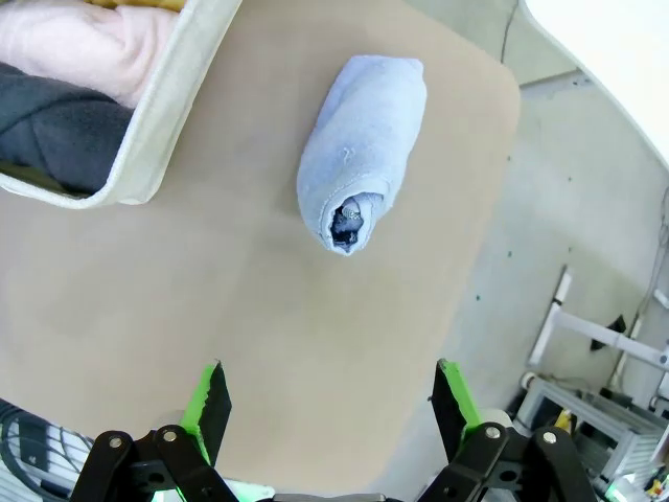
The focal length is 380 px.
(1) Looking at this photo, is the spot at (252, 38) or the spot at (507, 22) farther from where the picture was taken?
Solution: the spot at (507, 22)
(2) Looking at this photo, is the spot at (506, 41) or the spot at (434, 117) farther from where the picture was taken?
Solution: the spot at (506, 41)
(3) Looking at this photo, is the spot at (270, 174) or the spot at (506, 92) farther from where the picture was taken?
Solution: the spot at (506, 92)
(4) Based on this photo, what's the distance between the spot at (506, 41) and the spot at (434, 117)?
Solution: about 1.466 m
(5) Find the distance between the spot at (203, 58) and the camera.
Solution: about 0.285 m
